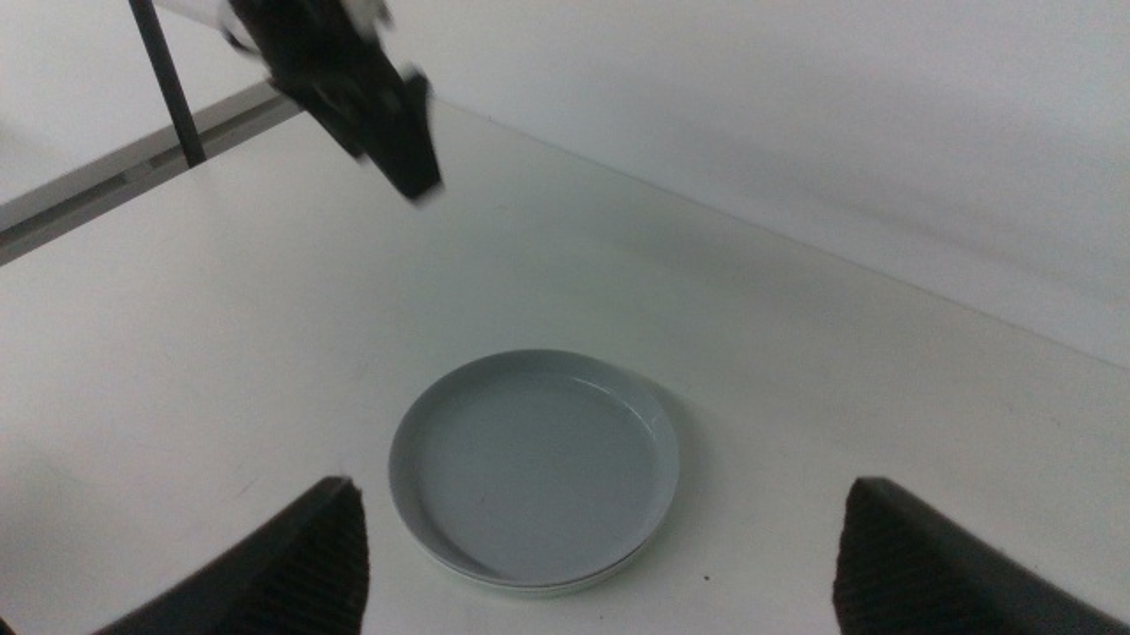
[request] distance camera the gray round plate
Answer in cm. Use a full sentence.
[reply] The distance between the lens and the gray round plate is 52.4 centimeters.
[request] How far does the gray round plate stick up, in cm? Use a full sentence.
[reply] As it sits, the gray round plate is 1.6 centimeters tall.
